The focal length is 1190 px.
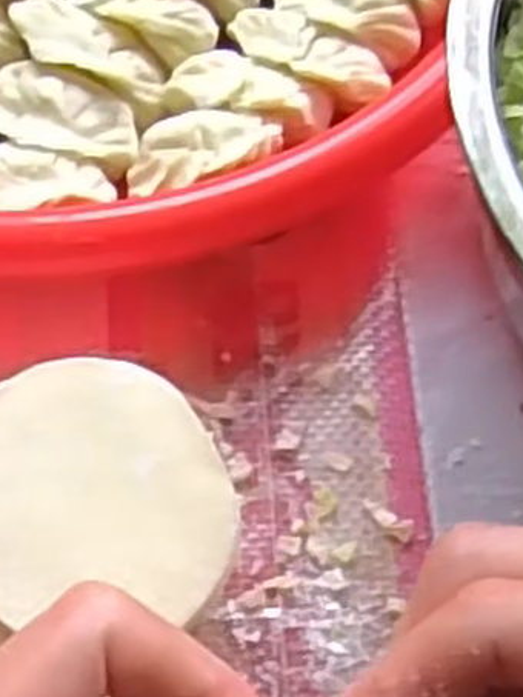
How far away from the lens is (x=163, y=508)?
0.240m

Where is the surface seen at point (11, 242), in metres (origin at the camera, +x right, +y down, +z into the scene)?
(-0.056, -0.023, 0.265)

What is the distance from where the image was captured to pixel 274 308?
0.996 ft

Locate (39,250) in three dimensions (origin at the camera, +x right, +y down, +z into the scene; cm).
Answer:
(-4.9, -2.2, 26.5)

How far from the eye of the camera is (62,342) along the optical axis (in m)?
0.291

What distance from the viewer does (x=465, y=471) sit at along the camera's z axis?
11.19 inches

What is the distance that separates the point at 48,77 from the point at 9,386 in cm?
9.0

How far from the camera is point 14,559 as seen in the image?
22.8cm

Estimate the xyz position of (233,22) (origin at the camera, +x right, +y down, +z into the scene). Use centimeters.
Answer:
(-0.8, -8.5, 31.8)

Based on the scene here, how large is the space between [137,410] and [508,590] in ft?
0.297

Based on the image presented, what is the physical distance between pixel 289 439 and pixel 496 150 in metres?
0.085

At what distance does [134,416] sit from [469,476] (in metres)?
0.086

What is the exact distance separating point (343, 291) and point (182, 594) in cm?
10.5

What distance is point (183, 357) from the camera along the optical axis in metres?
0.292

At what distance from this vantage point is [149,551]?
9.25 inches

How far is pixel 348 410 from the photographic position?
11.28 inches

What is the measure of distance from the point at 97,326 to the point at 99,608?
0.384 ft

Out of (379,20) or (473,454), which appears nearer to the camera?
(473,454)

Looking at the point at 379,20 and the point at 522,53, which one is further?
the point at 379,20

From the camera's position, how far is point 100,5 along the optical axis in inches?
12.23

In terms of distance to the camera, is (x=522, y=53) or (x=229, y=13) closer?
(x=522, y=53)
